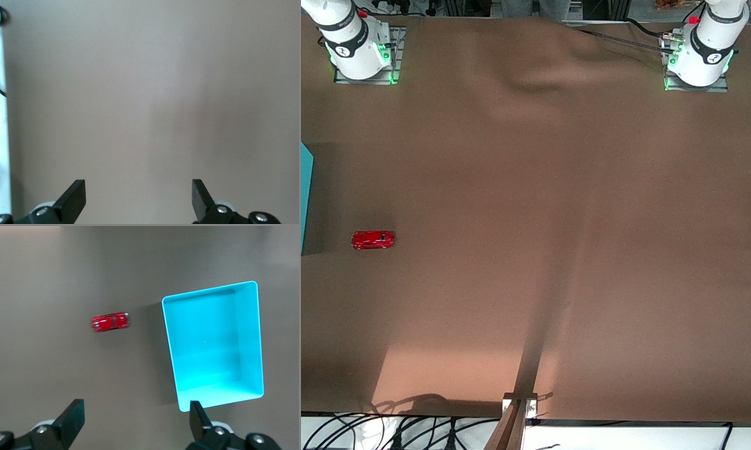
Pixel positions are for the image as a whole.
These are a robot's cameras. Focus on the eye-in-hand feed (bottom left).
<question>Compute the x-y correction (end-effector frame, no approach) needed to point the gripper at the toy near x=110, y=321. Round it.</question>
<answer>Left: 9 centimeters / up: 7 centimeters.</answer>
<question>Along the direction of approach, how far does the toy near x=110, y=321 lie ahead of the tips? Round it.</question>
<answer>32 centimeters.</answer>
